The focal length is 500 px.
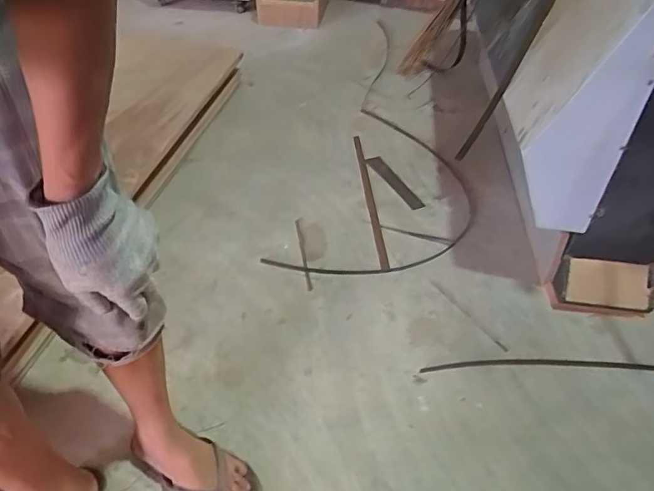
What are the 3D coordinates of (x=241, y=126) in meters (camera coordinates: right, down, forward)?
(-0.288, -0.399, 1.680)

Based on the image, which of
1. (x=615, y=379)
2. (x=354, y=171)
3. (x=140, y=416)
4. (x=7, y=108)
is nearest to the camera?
(x=7, y=108)

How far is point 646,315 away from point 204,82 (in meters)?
1.400

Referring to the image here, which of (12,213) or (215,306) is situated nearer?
(12,213)

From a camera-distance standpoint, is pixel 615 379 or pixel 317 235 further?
pixel 317 235

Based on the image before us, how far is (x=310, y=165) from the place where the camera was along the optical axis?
1.620 meters

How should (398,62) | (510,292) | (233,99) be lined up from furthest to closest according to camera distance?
1. (398,62)
2. (233,99)
3. (510,292)

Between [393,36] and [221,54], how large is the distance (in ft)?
3.342

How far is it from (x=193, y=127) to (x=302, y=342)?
822 mm

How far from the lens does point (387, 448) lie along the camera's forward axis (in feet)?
2.827

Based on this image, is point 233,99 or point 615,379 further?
point 233,99

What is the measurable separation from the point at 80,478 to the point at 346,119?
135.6 centimetres

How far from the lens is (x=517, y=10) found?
4.103 feet

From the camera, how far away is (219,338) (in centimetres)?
103.7

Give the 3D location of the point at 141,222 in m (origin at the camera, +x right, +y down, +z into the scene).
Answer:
(-0.188, -0.023, 0.507)

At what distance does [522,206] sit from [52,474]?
48.12 inches

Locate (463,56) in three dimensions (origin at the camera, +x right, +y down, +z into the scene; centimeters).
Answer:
(55.8, -77.1, 203.9)

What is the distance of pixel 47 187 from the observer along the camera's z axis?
0.433 metres

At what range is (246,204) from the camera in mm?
1382

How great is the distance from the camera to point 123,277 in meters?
0.481

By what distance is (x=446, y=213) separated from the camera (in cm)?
139.6

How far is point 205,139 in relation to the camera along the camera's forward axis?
5.124 ft
